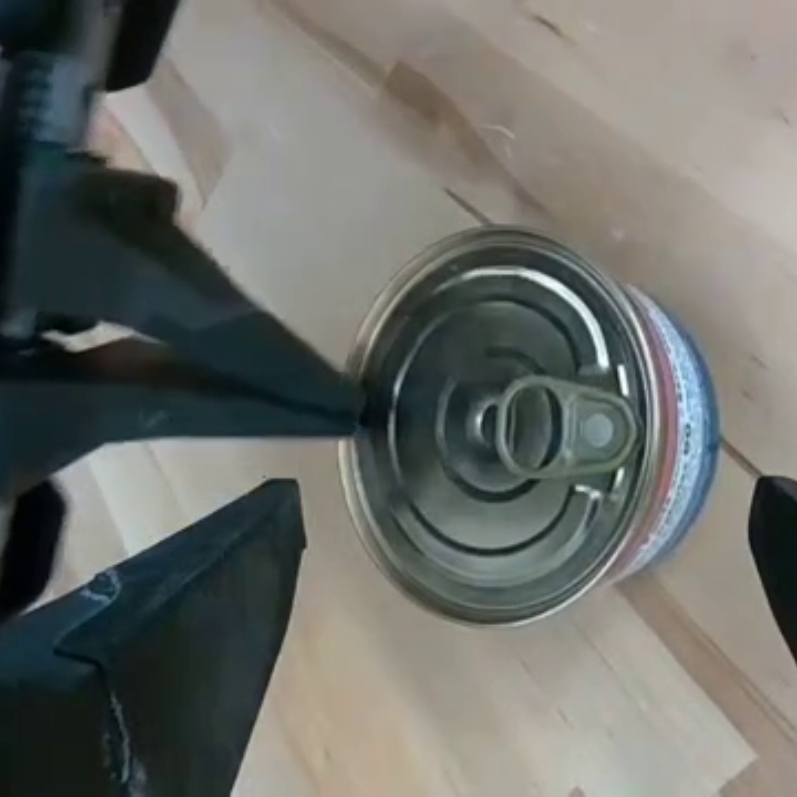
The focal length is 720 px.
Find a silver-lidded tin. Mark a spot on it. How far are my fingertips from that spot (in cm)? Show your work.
Where the fingertips would meet: pixel (544, 515), depth: about 10.9 cm
Silver-lidded tin: pixel (530, 457), depth: about 14.4 cm
Ahead = object depth - fingertip depth = 14.4 - 10.9 = 3.5 cm
Right of the fingertips: about 0.1 cm
Down from the fingertips: about -0.6 cm
Total distance = sqrt(ahead^2 + right^2 + down^2) = sqrt(3.5^2 + 0.1^2 + (-0.6)^2) = 3.6 cm
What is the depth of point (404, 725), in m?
0.22
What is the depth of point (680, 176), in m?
0.18
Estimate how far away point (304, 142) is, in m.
0.27
